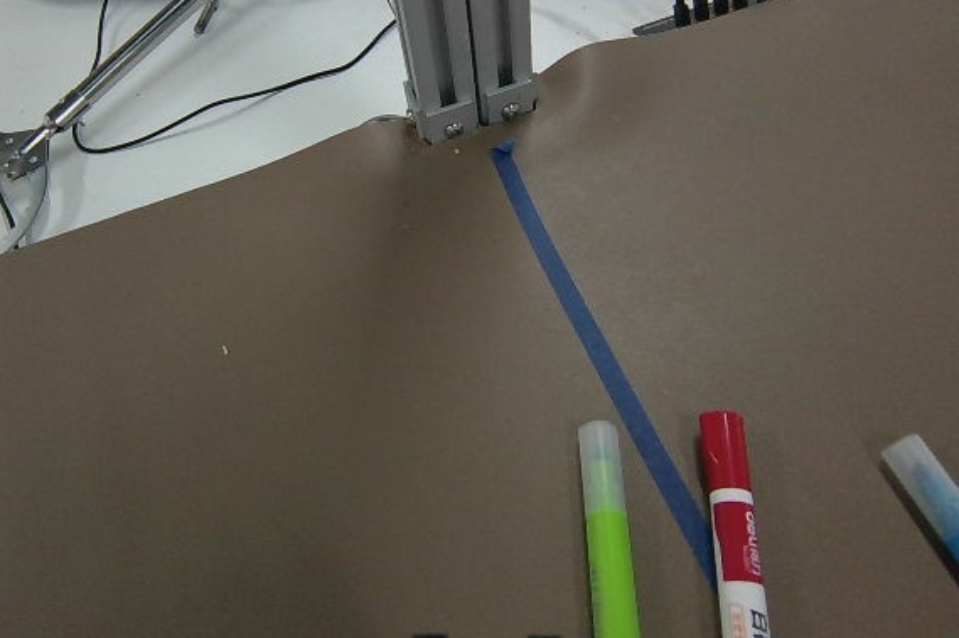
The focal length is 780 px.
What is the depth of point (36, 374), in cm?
37.8
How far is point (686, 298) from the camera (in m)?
0.35
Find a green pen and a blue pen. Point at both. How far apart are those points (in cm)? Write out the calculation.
Green pen: at (616, 627), depth: about 26.8 cm
Blue pen: at (934, 492), depth: about 27.8 cm
Gap in the image plane: about 12.5 cm
Depth gap = 27.8 - 26.8 = 1.0 cm
Straight-line distance = sqrt(gap in the image plane^2 + depth gap^2) = sqrt(12.5^2 + 1.0^2) = 12.5 cm
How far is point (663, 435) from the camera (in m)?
0.32
